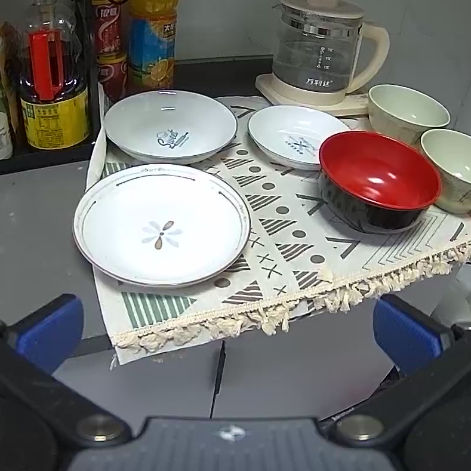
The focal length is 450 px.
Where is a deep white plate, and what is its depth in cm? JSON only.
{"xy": [153, 225], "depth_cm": 51.2}
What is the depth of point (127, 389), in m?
0.50
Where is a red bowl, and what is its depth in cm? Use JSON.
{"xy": [375, 179], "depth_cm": 59.1}
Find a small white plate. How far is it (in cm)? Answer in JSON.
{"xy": [289, 134], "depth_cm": 70.5}
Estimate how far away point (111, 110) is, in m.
0.65
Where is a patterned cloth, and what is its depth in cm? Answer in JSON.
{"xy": [302, 263], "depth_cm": 49.6}
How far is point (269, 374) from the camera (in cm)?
63.2
